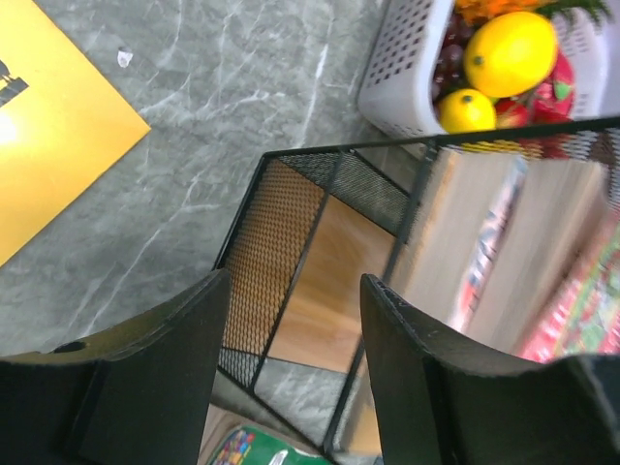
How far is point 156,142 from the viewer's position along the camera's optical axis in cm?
25.5

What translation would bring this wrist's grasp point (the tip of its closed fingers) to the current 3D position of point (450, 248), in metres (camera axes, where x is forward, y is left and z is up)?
(0.019, -0.069, 0.012)

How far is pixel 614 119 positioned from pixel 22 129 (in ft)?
0.887

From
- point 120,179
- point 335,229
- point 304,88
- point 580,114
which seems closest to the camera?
point 120,179

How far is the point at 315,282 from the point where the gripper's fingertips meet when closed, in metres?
0.197

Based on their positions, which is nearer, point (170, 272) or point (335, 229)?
point (170, 272)

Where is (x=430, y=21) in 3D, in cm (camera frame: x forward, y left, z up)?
(26.1, -8.5, 14.8)

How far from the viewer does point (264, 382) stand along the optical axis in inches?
13.52

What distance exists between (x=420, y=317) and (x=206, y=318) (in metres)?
0.065

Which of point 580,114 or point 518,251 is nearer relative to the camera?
point 518,251

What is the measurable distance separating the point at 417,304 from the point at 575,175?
0.264 ft

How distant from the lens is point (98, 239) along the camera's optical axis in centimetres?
24.2

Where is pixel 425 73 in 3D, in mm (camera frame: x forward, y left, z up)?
(261, -81, 112)

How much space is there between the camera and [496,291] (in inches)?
6.01

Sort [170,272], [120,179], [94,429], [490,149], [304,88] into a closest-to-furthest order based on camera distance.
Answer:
[94,429]
[490,149]
[120,179]
[170,272]
[304,88]

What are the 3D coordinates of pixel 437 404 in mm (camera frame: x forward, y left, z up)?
(61, -21, -27)

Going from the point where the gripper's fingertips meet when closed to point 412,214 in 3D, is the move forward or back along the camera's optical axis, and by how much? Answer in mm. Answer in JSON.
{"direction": "forward", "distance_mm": 35}

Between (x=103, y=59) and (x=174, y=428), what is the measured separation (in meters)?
0.227

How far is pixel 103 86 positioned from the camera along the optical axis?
0.220 meters

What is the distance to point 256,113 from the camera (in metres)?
0.299

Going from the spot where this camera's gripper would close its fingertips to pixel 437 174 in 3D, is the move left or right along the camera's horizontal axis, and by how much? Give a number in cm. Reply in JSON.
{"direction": "right", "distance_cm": 6.9}

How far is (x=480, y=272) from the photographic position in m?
0.158

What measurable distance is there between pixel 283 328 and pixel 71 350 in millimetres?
264

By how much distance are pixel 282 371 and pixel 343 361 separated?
66 mm

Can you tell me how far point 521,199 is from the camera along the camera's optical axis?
15.7 cm

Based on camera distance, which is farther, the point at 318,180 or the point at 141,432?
the point at 318,180

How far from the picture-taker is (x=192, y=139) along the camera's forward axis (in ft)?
0.888
